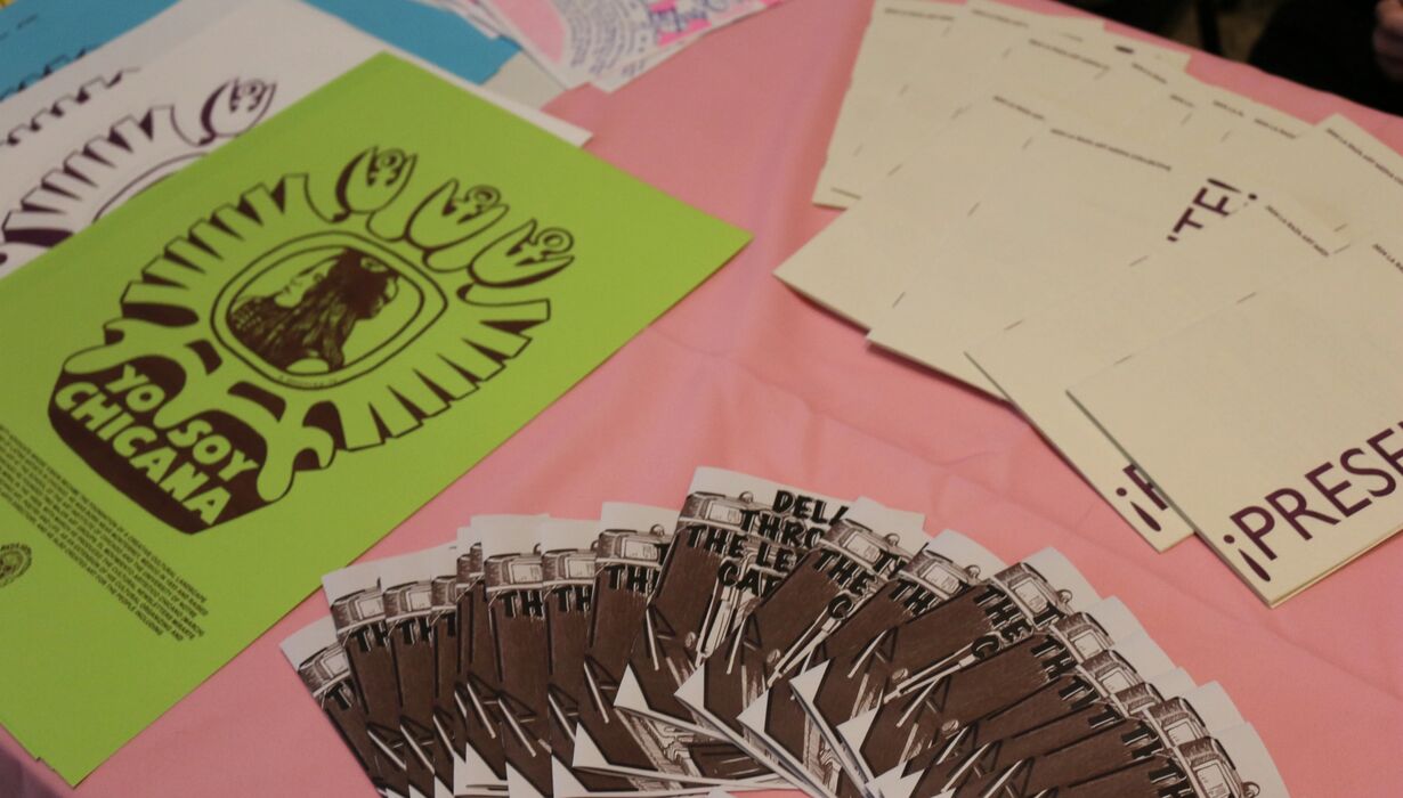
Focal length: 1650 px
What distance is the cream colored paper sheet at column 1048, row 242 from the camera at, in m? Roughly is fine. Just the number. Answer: 0.84
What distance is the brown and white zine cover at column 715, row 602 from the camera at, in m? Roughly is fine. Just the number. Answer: 0.72
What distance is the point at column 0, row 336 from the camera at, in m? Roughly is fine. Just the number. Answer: 0.85
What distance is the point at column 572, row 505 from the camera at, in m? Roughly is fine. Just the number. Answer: 0.78
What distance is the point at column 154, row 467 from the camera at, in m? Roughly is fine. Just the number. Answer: 0.79
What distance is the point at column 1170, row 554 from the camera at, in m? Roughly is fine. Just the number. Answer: 0.74
